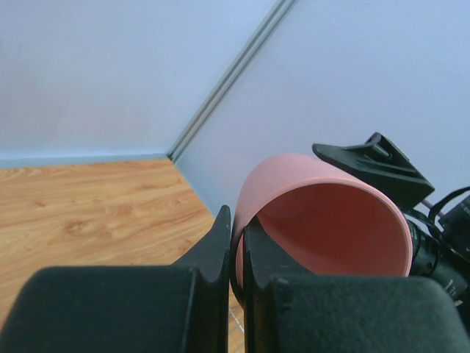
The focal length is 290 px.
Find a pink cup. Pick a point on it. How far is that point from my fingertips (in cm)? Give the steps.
Where the fingertips would meet: at (237, 218), depth ≈ 14.9 cm
Pink cup: at (332, 220), depth ≈ 16.9 cm
Forward = object depth - fingertip depth = 16.9 - 14.9 = 2.0 cm
Right of the fingertips ≈ 5.6 cm
Down from the fingertips ≈ 0.5 cm
Total distance = sqrt(forward^2 + right^2 + down^2) = sqrt(2.0^2 + 5.6^2 + 0.5^2) = 6.0 cm
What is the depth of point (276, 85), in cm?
73.8
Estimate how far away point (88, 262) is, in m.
0.487
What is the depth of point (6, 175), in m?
0.501
